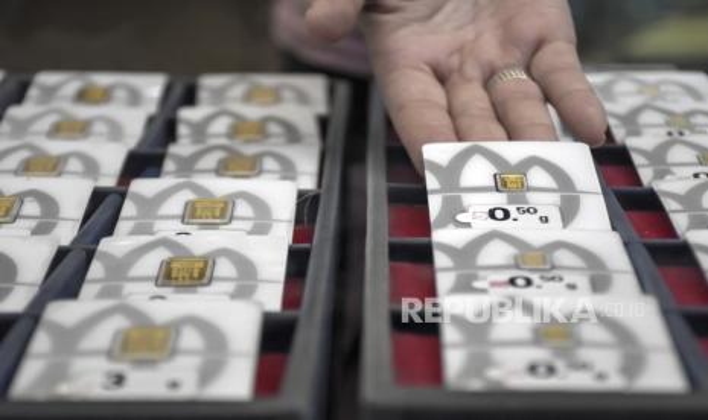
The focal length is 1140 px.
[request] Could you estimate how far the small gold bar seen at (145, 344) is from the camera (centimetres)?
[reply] Maybe 39.6 centimetres.
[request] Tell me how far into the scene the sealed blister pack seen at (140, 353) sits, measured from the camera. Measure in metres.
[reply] 0.393 metres.
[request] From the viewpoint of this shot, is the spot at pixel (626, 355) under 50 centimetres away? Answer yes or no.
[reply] Yes.
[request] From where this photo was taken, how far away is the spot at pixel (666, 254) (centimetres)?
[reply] The camera is 46.0 centimetres from the spot at pixel (666, 254).
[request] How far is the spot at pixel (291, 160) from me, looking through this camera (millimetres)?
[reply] About 543 millimetres from the camera.
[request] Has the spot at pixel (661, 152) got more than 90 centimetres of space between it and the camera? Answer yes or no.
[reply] No.
